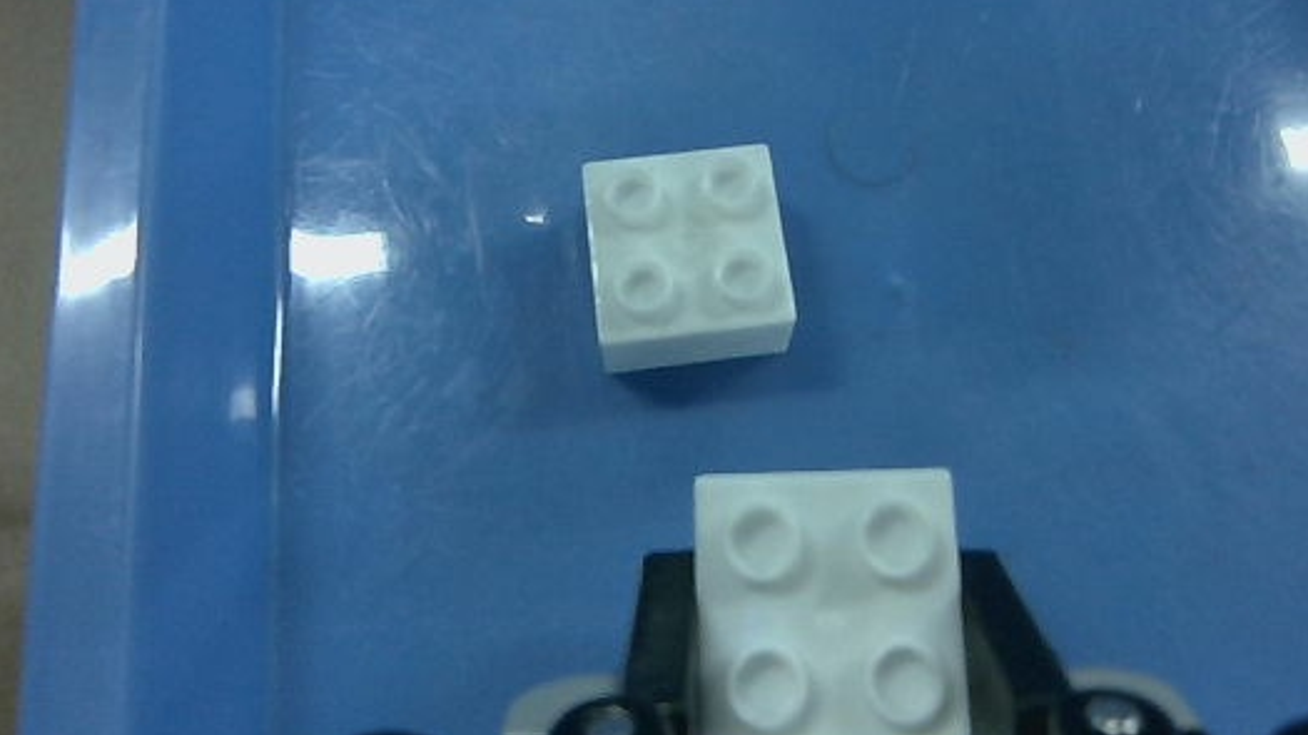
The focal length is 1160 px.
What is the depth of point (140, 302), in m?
0.176
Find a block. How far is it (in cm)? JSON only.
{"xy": [823, 569], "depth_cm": 13.9}
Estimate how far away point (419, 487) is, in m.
0.195
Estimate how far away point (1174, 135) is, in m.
0.227
